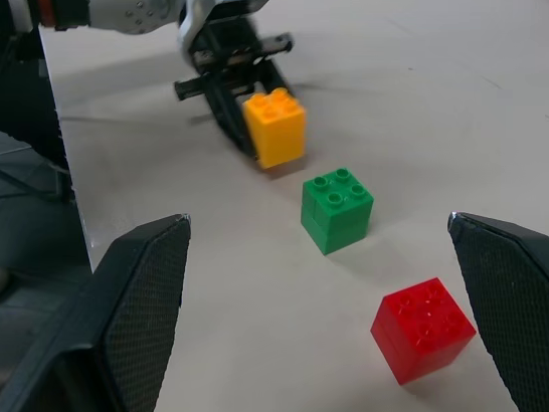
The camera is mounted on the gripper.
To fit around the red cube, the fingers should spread 4 cm.
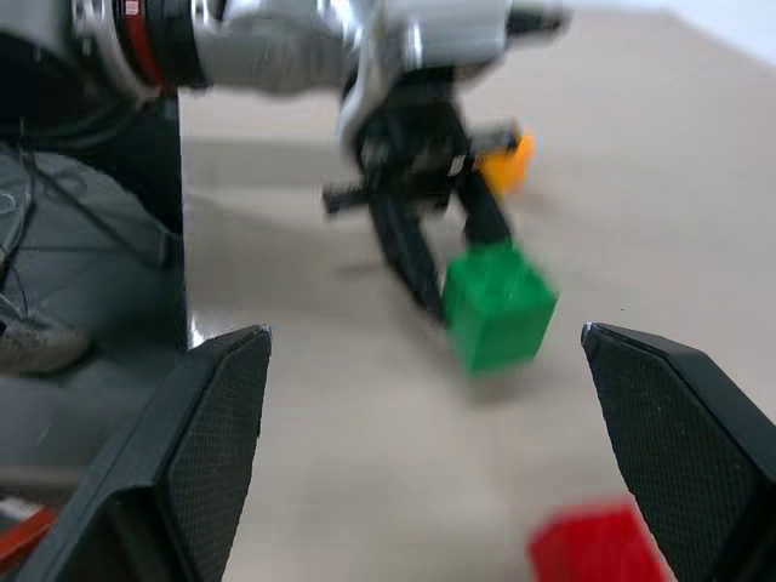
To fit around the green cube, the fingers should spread 5 cm.
